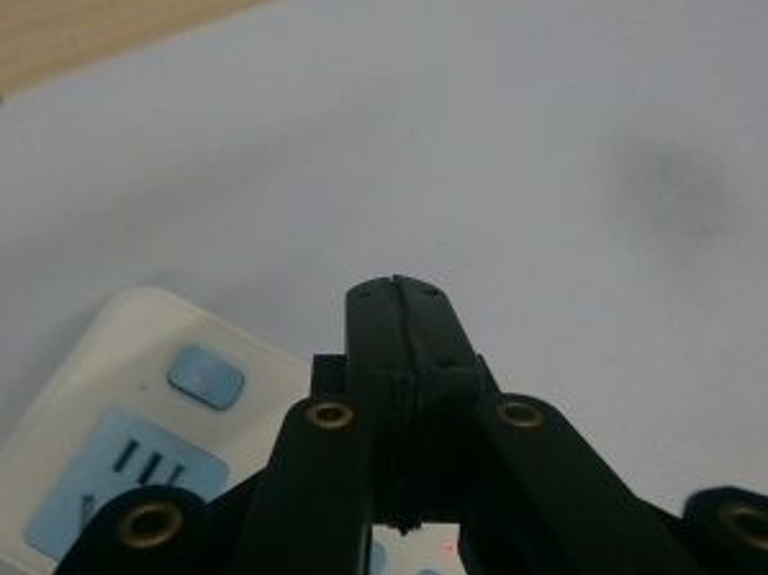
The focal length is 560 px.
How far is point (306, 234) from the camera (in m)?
0.193
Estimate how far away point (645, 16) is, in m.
0.269
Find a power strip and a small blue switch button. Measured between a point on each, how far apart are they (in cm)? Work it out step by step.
Power strip: pixel (163, 404), depth ≈ 13.6 cm
Small blue switch button: pixel (204, 376), depth ≈ 14.0 cm
Offset across the image ≈ 1.1 cm
Depth offset = 14.0 - 13.6 = 0.4 cm
Distance = sqrt(offset across the image^2 + depth offset^2) = sqrt(1.1^2 + 0.4^2) = 1.2 cm
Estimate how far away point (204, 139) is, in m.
0.201
